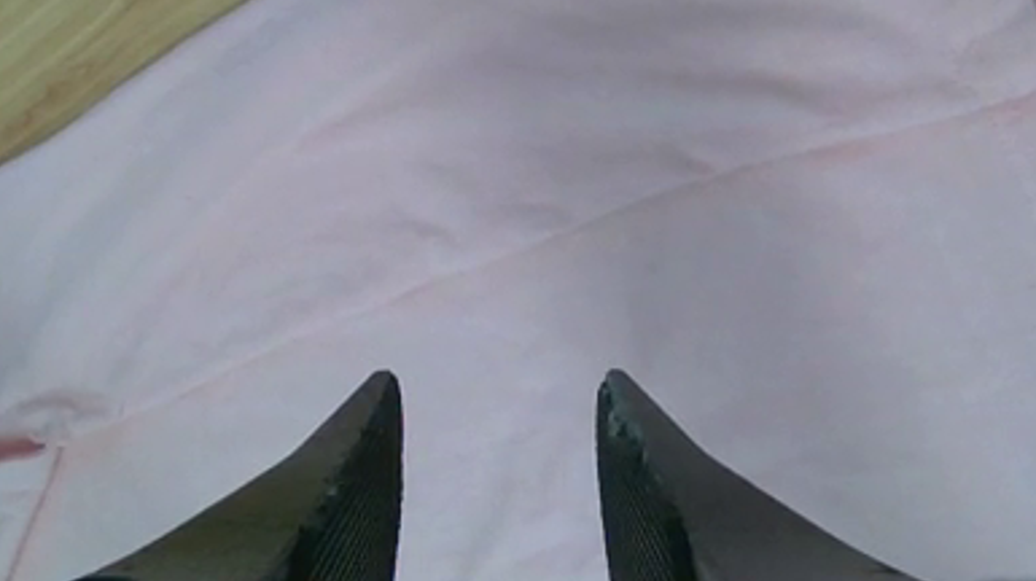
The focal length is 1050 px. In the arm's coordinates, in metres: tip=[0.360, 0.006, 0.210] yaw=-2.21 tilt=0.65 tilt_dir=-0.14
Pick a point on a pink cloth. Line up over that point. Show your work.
Pink cloth: at (695, 98)
Spot straight below the gripper: (715, 138)
Gap right in the picture ~ -0.007 m
Gap up in the picture ~ 0.012 m
Picture right, in the arm's axes = (cos(yaw), sin(yaw)) = (cos(-2.21), sin(-2.21)) = (-0.597, -0.803)
Picture up, in the arm's axes = (-sin(yaw), cos(yaw)) = (0.803, -0.597)
Move = gap right * picture right + gap up * picture up = -0.007 * (-0.597, -0.803) + 0.012 * (0.803, -0.597) = (0.014, -0.002) m
New position = tip + move = (0.360, 0.006) + (0.014, -0.002) = (0.374, 0.004) m
Length of the move = sqrt(0.014**2 + (-0.002)**2) = 0.014 m
Lined up to begin with (within 0.02 m)? 0.014 < 0.02, so yes
